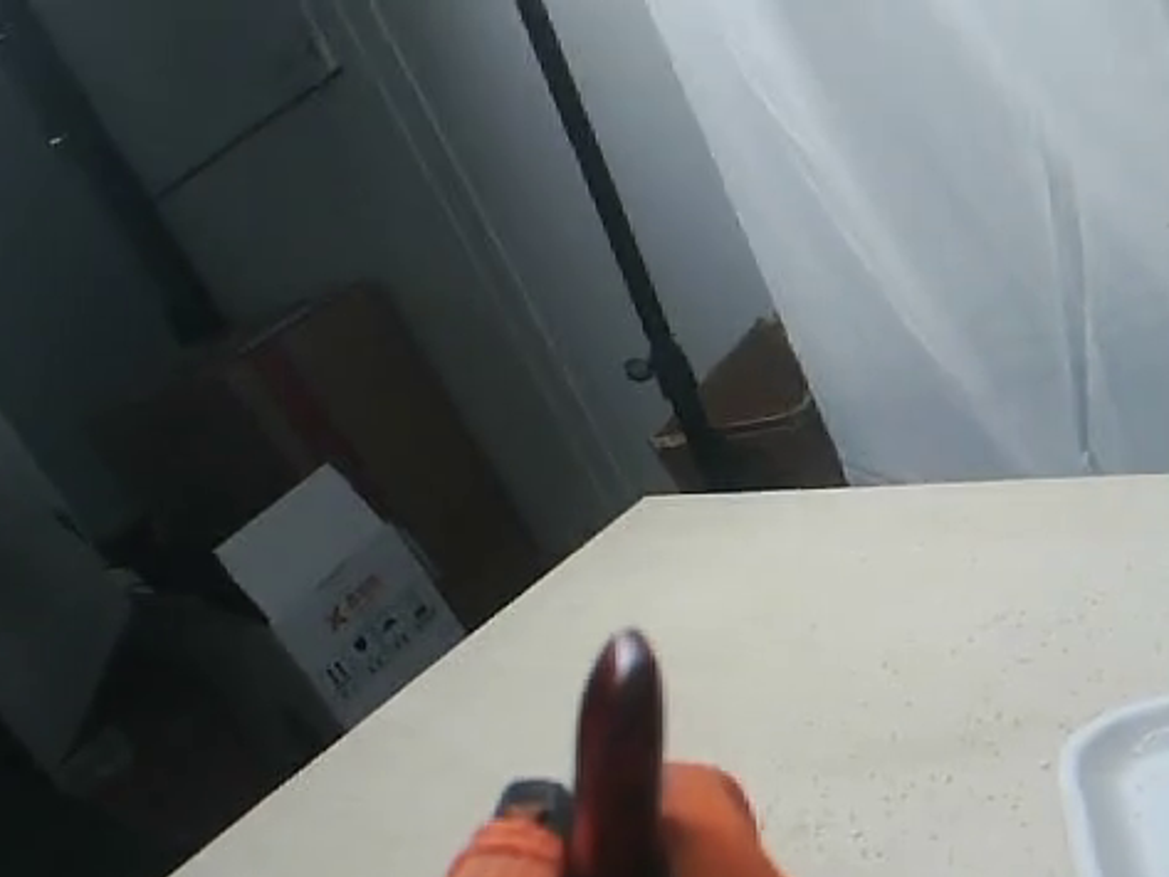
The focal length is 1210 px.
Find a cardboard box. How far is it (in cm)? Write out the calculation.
Position in the image: (347, 599)
Opposite edges: (279, 639), (406, 545)
Size in pixels = sqrt((406 - 279)**2 + (639 - 545)**2) = 158 px
Real size ~ 20.3 cm
Distance from the camera = focal length * real size / size in pixels = 1210 * 20.3 / 158 = 155.5 cm
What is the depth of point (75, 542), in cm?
166.9
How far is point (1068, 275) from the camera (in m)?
0.716
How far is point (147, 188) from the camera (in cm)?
212.8
